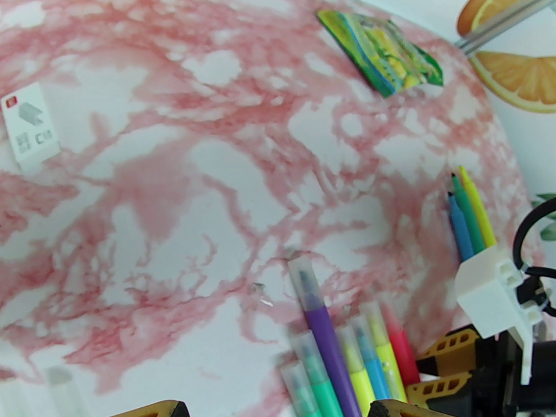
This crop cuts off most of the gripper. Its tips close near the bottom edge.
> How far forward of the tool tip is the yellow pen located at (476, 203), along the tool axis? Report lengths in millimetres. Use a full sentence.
Looking down the gripper's axis, the fingertips are behind the yellow pen located at (476, 203) by 286 millimetres.
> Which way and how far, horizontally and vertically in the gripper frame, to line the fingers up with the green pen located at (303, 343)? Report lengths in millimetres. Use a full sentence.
In gripper coordinates, pointing the fingers straight at the green pen located at (303, 343) calls for a shift of 27 millimetres right and 74 millimetres down.
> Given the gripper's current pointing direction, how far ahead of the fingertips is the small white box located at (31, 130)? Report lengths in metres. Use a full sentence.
The forward distance from the fingertips along the gripper's axis to the small white box located at (31, 130) is 0.116 metres.
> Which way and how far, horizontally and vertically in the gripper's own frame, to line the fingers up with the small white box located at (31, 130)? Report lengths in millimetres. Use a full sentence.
To line the gripper up with the small white box located at (31, 130) in its own frame, it should move 137 millimetres left and 74 millimetres up.
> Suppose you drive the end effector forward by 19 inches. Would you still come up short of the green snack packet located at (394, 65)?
No.
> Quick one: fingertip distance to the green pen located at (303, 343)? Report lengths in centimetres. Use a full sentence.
The distance from the fingertips to the green pen located at (303, 343) is 13.3 centimetres.
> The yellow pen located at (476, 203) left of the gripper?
No.
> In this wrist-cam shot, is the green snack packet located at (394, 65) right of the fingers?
Yes.
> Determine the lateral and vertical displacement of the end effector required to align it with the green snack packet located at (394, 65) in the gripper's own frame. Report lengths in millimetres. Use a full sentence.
Aligning the claw with the green snack packet located at (394, 65) in the gripper's frame takes 151 millimetres right and 114 millimetres up.
